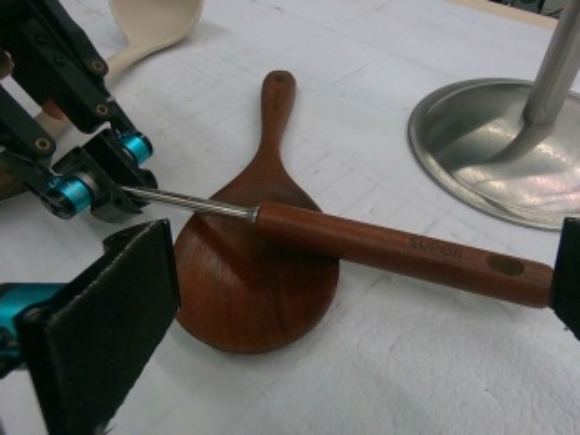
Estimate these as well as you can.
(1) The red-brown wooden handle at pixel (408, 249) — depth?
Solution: 15.3 cm
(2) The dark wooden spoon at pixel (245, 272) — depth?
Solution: 17.1 cm
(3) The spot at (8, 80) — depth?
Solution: 33.0 cm
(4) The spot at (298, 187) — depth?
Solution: 20.1 cm
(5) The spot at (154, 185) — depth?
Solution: 20.4 cm
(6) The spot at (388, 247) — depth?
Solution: 15.5 cm
